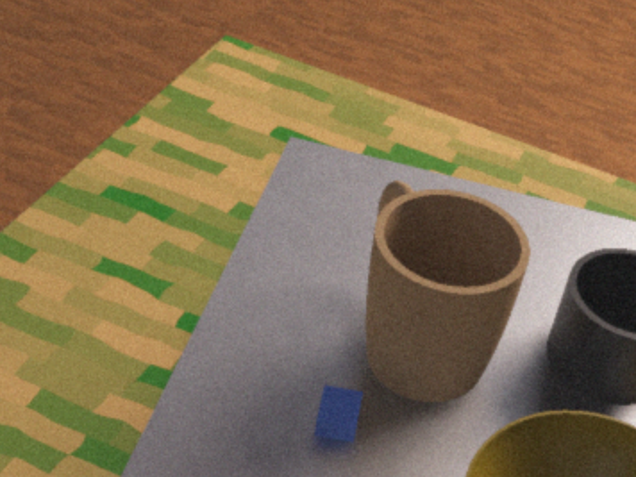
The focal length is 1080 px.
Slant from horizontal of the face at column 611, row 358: 90 deg
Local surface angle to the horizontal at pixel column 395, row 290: 89 deg
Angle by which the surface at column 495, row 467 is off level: 60 deg
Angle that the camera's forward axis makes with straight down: 49 deg
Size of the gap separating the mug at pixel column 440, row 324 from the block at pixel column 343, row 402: 1.9 centimeters
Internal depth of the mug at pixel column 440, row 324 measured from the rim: 8.9 centimeters
